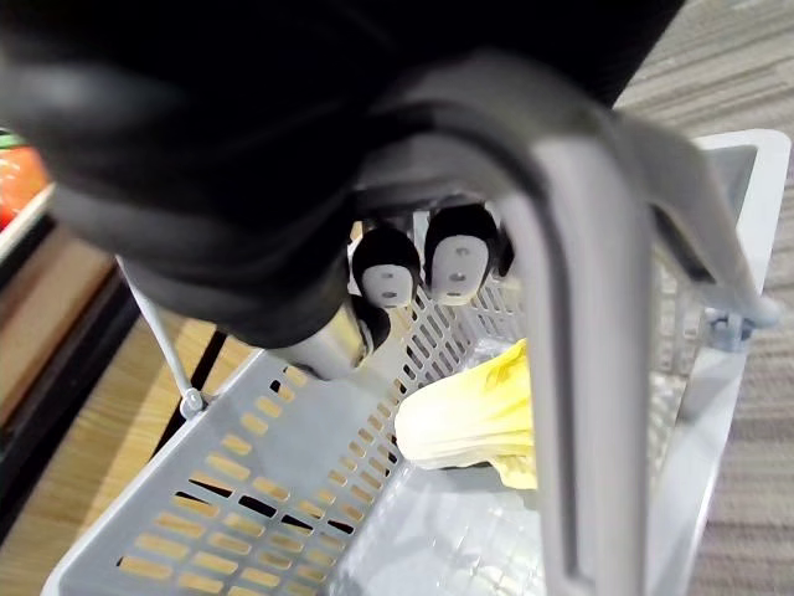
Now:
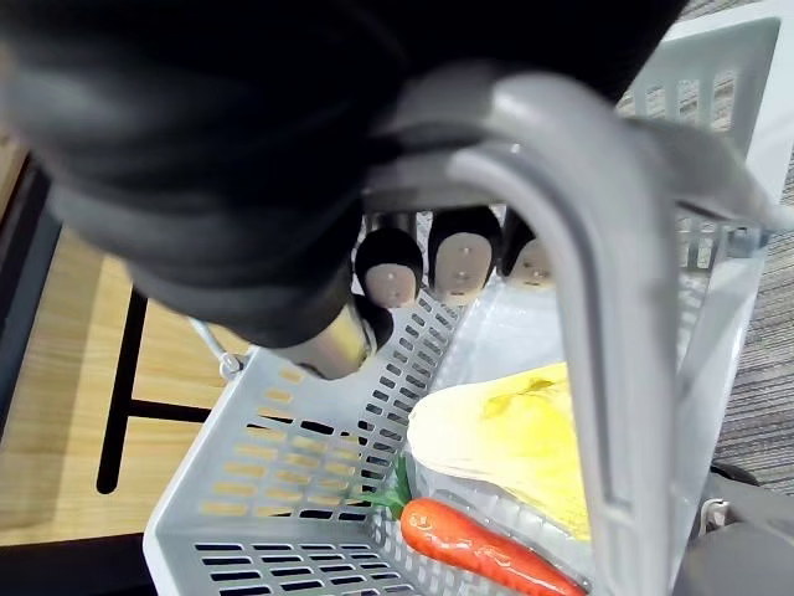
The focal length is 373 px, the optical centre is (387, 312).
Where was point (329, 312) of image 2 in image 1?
on the gripper
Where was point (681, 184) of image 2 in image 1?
on the gripper
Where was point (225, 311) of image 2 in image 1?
on the gripper
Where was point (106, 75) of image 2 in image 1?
on the gripper
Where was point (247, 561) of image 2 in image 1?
out of view
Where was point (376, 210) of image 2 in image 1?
on the gripper
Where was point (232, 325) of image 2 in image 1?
on the gripper
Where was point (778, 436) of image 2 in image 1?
out of view
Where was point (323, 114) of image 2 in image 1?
on the gripper
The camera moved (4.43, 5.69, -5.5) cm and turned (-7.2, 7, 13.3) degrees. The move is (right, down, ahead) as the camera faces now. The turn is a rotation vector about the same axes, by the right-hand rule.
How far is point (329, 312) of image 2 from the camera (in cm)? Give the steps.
Same point in image 1: it moves with the camera, so can't triangulate
Depth by eye ~ 8.2 cm
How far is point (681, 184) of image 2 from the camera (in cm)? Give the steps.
Same point in image 1: it moves with the camera, so can't triangulate
Depth by eye ~ 6.2 cm
